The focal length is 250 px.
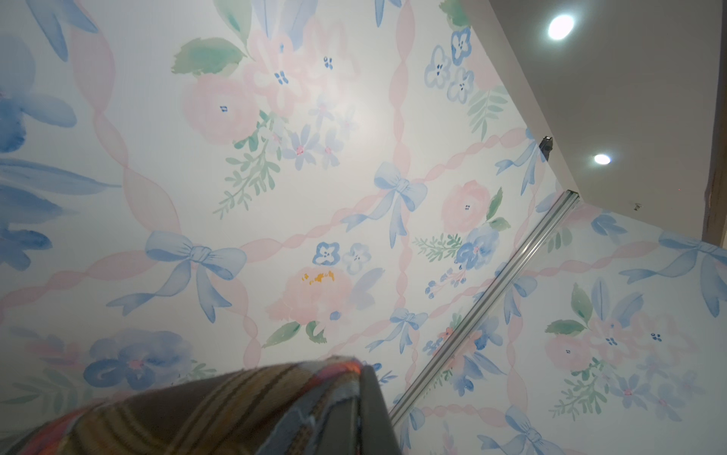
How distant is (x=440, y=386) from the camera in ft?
2.84

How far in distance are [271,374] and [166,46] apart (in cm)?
39.1

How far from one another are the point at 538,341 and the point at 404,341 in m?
0.37

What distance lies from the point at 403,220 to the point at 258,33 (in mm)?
403

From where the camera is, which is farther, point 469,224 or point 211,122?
point 469,224

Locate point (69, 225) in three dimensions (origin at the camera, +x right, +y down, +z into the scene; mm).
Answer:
(-384, -10, 337)

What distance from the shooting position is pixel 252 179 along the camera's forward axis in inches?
16.21

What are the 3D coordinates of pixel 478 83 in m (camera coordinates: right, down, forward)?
(0.243, -0.281, 0.510)

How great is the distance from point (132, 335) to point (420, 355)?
765mm

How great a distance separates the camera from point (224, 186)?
15.68 inches

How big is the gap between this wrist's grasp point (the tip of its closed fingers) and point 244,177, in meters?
0.38

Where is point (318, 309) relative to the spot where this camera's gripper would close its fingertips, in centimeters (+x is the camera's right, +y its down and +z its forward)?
(-9.2, 11.2, 49.3)

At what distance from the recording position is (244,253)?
45.6 centimetres

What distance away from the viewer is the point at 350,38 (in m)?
0.39

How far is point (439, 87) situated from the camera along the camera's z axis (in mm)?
480

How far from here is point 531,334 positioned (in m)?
0.73

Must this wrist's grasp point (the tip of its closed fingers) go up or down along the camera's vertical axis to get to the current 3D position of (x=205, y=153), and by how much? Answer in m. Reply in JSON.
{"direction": "up", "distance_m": 0.159}

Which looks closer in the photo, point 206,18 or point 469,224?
point 206,18

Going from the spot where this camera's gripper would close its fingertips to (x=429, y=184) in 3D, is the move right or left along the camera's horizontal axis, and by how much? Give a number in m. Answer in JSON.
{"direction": "right", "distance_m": 0.161}

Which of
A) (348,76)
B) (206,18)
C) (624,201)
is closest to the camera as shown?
(206,18)

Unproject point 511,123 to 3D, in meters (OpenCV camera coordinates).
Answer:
(0.354, -0.238, 0.586)

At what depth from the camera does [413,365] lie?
866mm

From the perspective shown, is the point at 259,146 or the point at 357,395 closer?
the point at 357,395

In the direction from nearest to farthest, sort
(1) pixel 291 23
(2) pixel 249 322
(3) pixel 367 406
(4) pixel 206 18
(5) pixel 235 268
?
1. (3) pixel 367 406
2. (4) pixel 206 18
3. (1) pixel 291 23
4. (5) pixel 235 268
5. (2) pixel 249 322

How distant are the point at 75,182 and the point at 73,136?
55mm

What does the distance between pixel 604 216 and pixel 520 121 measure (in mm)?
373

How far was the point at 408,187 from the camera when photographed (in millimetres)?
549
